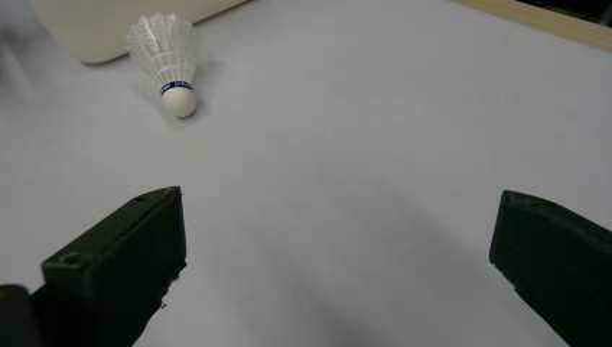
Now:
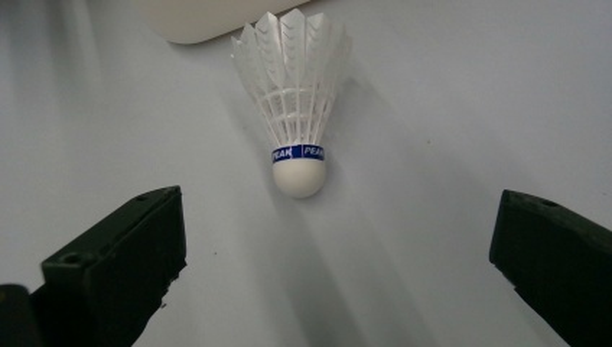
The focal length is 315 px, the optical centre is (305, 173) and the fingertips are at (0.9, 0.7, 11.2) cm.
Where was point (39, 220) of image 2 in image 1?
out of view
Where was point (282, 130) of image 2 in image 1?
[163, 77]
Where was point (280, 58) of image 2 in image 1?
[153, 37]
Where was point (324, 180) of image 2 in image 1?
[194, 101]
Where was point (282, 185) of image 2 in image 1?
[168, 107]
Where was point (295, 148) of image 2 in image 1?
[171, 83]
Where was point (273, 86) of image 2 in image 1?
[153, 53]
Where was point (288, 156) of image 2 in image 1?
[168, 88]
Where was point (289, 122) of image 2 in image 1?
[166, 71]
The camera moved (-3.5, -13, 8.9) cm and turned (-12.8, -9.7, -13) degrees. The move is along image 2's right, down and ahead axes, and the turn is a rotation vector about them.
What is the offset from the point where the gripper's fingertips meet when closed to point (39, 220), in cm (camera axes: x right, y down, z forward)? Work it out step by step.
In image 1: out of view, so can't triangulate
Depth by eye: about 17.6 cm
Right of the camera: about -15.0 cm
Down from the camera: about 2.7 cm
From the fingertips = (right, down, depth) - fingertips = (-15.0, 2.7, 17.6) - (0.9, 0.7, 11.2) = (-15.9, 2.0, 6.4) cm
Between the fingers? no
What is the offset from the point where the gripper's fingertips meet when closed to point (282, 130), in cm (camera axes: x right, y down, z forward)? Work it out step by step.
In image 1: (163, 77)
Lens distortion: small
Corrected for the turn = (163, 77) rotated by (12.8, 9.7, 13) degrees = (245, -25)
Disparity in y = -25 - 130 = -155 px
Pixels from centre = -25 - 173 = -198 px
Depth = (focal length * move down - pixels from centre * move ahead) / disparity = (315 * (-13) - (-198) * 8.9) / (-155) = (-4095 - (-1762.2)) / (-155) = -2332.8 / (-155) = 15.1 cm
Right of the camera = (x - centre x) * depth / focal length = (282 - 305) * 15.1 / 315 = -1.1 cm
Down from the camera = (y - centre y) * depth / focal length = (130 - 173) * 15.1 / 315 = -2.1 cm
From the fingertips = (right, down, depth) - fingertips = (-1.1, -2.1, 15.1) - (0.9, 0.7, 11.2) = (-2.0, -2.8, 3.9) cm
Between the fingers? no
